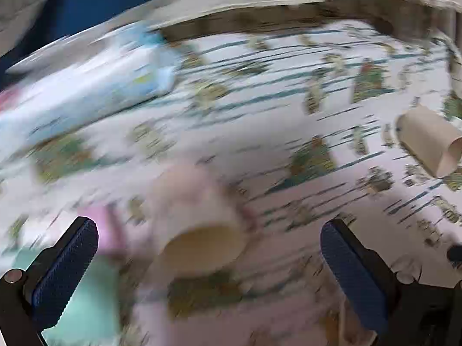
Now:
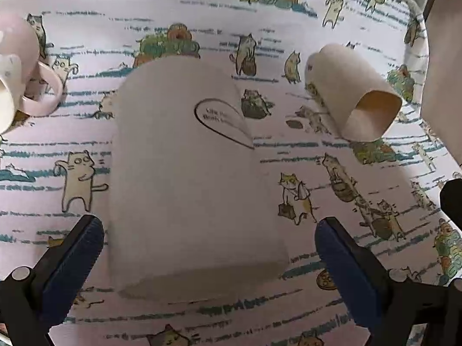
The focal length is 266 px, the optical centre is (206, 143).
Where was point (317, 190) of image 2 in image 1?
[439, 223]
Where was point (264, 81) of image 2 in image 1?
[375, 155]
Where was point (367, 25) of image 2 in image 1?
[424, 77]
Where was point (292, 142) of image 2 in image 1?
[413, 197]
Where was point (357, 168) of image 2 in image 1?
[453, 196]
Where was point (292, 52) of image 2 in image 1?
[385, 124]
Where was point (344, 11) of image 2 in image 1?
[409, 76]
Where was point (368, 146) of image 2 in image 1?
[453, 176]
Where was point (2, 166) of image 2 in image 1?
[246, 290]
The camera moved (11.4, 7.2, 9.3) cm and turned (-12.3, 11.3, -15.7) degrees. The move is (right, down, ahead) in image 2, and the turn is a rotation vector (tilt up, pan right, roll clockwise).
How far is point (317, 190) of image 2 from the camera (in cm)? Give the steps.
In image 1: (439, 223)
Lens distortion: too large to triangulate
Estimated depth ≈ 19.6 cm
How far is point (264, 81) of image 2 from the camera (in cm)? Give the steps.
In image 1: (375, 155)
Lens distortion: too large to triangulate
Estimated depth ≈ 29.7 cm
